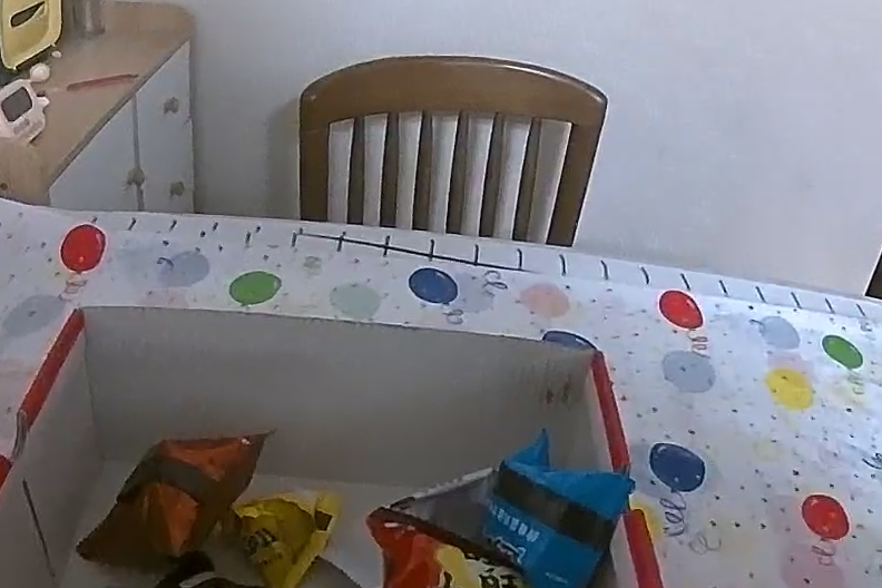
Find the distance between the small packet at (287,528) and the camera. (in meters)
about 0.397 m

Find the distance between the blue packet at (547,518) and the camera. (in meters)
about 0.346 m

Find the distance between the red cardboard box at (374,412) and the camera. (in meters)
about 0.440 m

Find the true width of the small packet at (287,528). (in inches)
about 1.7 in

